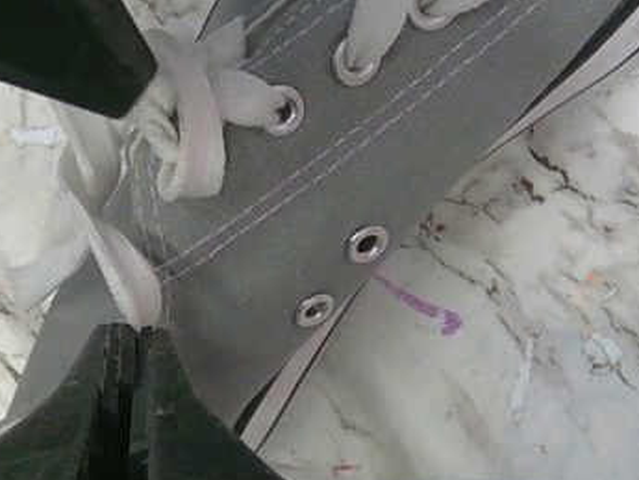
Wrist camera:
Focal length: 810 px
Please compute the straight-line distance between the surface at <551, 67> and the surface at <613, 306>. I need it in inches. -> 2.4
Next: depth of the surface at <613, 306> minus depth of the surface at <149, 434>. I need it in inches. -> 3.9
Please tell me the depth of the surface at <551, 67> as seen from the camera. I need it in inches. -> 6.1
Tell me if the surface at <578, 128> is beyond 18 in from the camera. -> No
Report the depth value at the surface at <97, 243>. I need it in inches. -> 5.7
